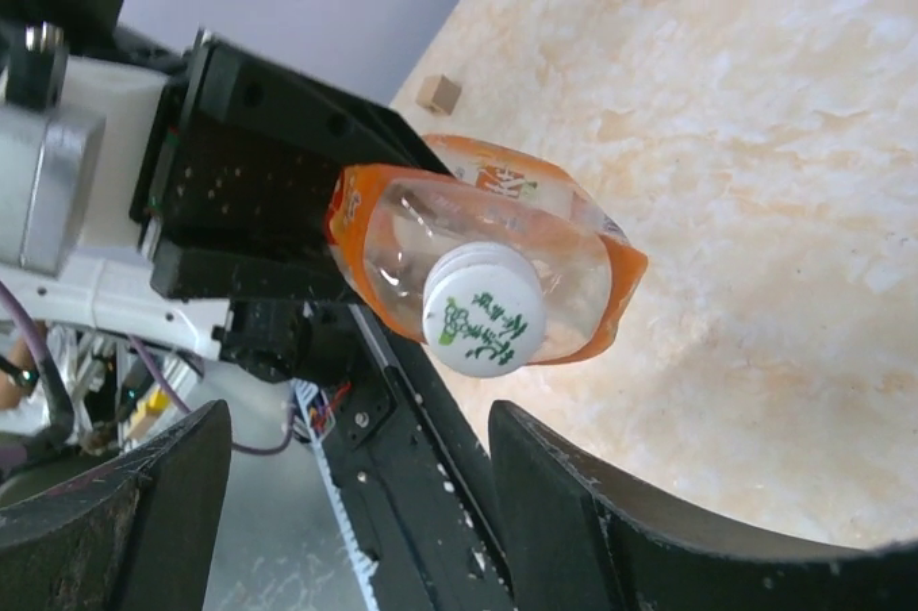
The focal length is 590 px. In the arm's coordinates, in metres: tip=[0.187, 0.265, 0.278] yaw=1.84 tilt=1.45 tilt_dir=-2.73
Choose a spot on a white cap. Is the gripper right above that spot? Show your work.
White cap: at (484, 311)
Going straight down, the gripper lands at: (737, 538)
Gap right in the picture ≈ 0.037 m, after correcting for the viewing angle (in raw pixels, the point is left of the landing spot)
Gap up in the picture ≈ 0.016 m
Picture right, in the arm's axes = (cos(yaw), sin(yaw)) = (cos(1.84), sin(1.84)) = (-0.266, 0.964)
Picture up, in the arm's axes = (-sin(yaw), cos(yaw)) = (-0.964, -0.266)
Move = gap right * picture right + gap up * picture up = 0.037 * (-0.266, 0.964) + 0.016 * (-0.964, -0.266) = (-0.025, 0.031) m
New position = tip + move = (0.187, 0.265) + (-0.025, 0.031) = (0.162, 0.296) m
Distance to move = sqrt((-0.025)^2 + 0.031^2) = 0.040 m
Lined up (within 0.02 m)? 0.040 >= 0.02, so no
